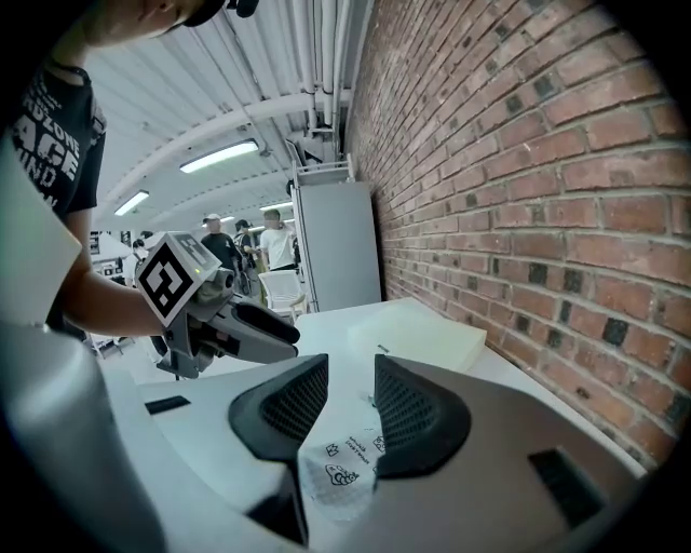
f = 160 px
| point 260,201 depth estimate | 364.8 centimetres |
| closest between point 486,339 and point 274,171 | point 486,339 |
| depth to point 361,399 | 29.7 centimetres |
